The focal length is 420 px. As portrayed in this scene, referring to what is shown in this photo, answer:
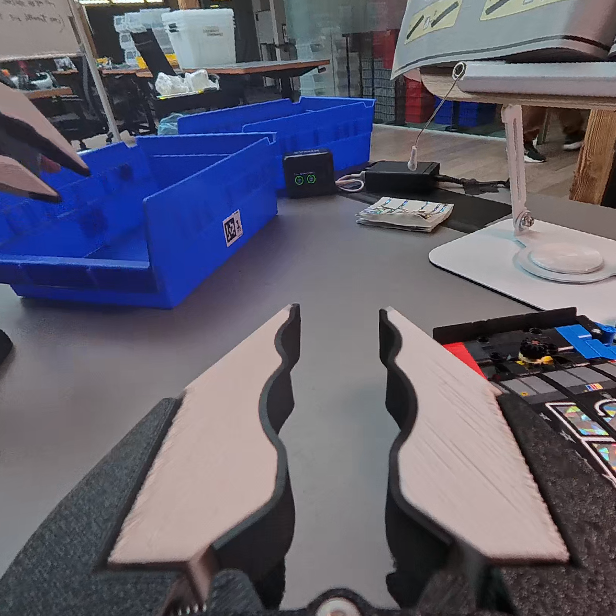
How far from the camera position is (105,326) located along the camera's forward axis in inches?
15.53

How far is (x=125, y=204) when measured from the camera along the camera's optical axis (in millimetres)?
596

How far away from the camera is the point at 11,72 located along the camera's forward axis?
9.240 ft

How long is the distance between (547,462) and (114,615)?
7.3cm

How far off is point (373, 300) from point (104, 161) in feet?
1.278

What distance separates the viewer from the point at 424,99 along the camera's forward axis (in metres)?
4.986

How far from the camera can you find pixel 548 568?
0.181 ft

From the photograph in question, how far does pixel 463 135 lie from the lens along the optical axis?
4.382 metres

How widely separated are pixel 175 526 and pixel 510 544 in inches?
2.06

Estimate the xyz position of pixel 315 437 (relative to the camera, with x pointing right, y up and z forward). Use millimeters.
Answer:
(5, -80, 249)

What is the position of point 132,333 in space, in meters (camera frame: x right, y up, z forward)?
(-0.151, -0.025, 0.381)

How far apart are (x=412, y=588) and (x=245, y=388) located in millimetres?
137

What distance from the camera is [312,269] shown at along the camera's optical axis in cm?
45.1

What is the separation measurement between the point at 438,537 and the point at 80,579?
0.173 feet

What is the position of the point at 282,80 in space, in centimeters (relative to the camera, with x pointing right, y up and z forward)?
(-16.6, 167.1, 339.1)

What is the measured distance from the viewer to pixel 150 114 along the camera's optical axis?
17.727ft

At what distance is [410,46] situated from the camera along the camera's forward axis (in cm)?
43.2
